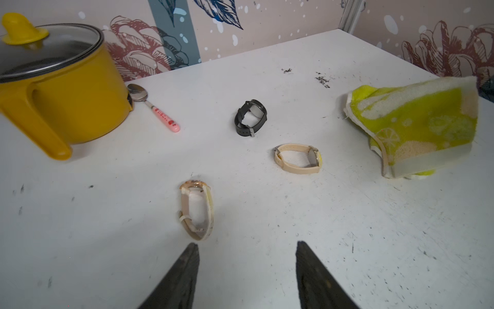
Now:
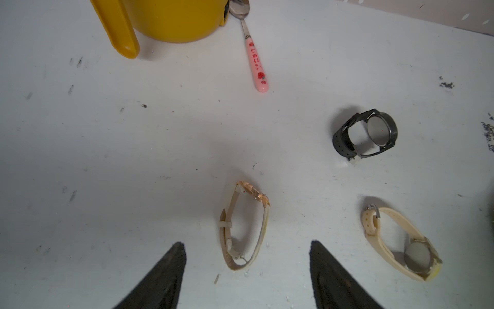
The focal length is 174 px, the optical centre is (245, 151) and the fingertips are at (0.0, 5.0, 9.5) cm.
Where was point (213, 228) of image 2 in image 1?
[178, 227]
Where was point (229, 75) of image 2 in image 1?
[149, 134]
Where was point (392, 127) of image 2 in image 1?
[259, 104]
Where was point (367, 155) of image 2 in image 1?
[255, 126]
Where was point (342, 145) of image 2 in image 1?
[240, 129]
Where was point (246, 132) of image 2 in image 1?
[177, 159]
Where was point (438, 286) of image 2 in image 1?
[339, 168]
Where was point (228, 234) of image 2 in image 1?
[189, 222]
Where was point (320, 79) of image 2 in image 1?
[213, 105]
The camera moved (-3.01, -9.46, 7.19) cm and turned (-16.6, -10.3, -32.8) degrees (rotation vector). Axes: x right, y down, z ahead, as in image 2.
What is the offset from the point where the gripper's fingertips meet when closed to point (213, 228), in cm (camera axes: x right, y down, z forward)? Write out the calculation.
In image 1: (178, 227)
Lens distortion: small
Without the rotation = (178, 227) rotated by (16.6, 10.3, 32.8) degrees = (199, 138)
Parallax in y = 138 - 228 = -90 px
Pixels from centre = 138 - 151 = -13 px
Depth = (focal length * move down - pixels from centre * move ahead) / parallax = (174 * (-9.46) - (-13) * 7.19) / (-90) = (-1646.04 - (-93.47)) / (-90) = -1552.57 / (-90) = 17.3 cm
Right of the camera: about -3.2 cm
Down from the camera: about 7.2 cm
Offset = (right, down, depth) - fingertips = (-3.2, 7.2, 17.3) - (0.0, 5.0, 9.5) = (-3.2, 2.2, 7.8) cm
Would closing now pinch that exact spot? no
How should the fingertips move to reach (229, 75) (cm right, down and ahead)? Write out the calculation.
In image 1: (149, 134)
Lens distortion: small, but non-square pixels can throw off triangulation
Estimated depth: about 23.6 cm
Right of the camera: about -2.3 cm
Down from the camera: about -9.6 cm
Offset = (right, down, depth) - fingertips = (-2.3, -9.6, 23.6) - (0.0, 5.0, 9.5) = (-2.3, -14.6, 14.1) cm
Would closing now pinch that exact spot? no
